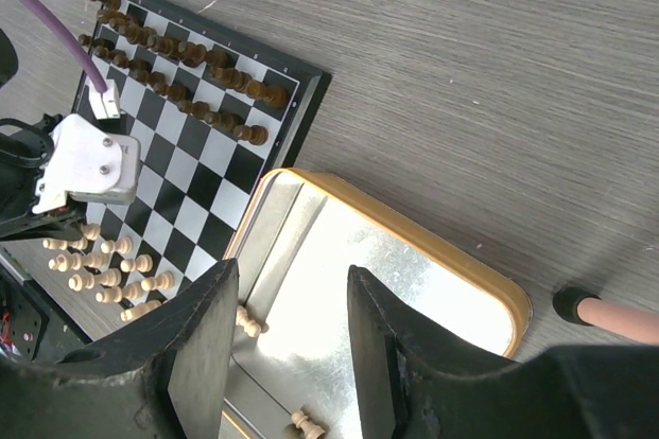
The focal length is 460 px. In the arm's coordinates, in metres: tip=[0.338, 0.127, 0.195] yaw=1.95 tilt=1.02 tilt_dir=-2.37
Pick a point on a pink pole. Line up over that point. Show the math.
Pink pole: pixel (647, 327)
Going straight down, the gripper lands at: (438, 253)
Error right in the image ≈ 0.104 m
Error up in the image ≈ -0.024 m
Image right, in the arm's axes = (cos(yaw), sin(yaw)) = (cos(1.95), sin(1.95)) = (-0.370, 0.929)
Image up, in the arm's axes = (-sin(yaw), cos(yaw)) = (-0.929, -0.370)
Move = error right · image right + error up · image up = 0.104 · (-0.370, 0.929) + (-0.024) · (-0.929, -0.370) = (-0.016, 0.105) m
New position = tip + move = (0.338, 0.127) + (-0.016, 0.105) = (0.322, 0.232) m
Length of the move = √((-0.016)² + 0.105²) = 0.106 m
Lined up before moving (within 0.02 m)? 0.106 ≥ 0.02, so no
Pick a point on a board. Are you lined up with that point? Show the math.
Board: pixel (204, 170)
Going straight down, the gripper lands at: (438, 253)
Error right in the image ≈ -0.194 m
Error up in the image ≈ 0.067 m
Image right, in the arm's axes = (cos(yaw), sin(yaw)) = (cos(1.95), sin(1.95)) = (-0.370, 0.929)
Image up, in the arm's axes = (-sin(yaw), cos(yaw)) = (-0.929, -0.370)
Move = error right · image right + error up · image up = -0.194 · (-0.370, 0.929) + 0.067 · (-0.929, -0.370) = (0.010, -0.205) m
New position = tip + move = (0.338, 0.127) + (0.010, -0.205) = (0.348, -0.078) m
Length of the move = √(0.010² + (-0.205)²) = 0.205 m
Lined up (within 0.02 m)? 0.205 ≥ 0.02, so no
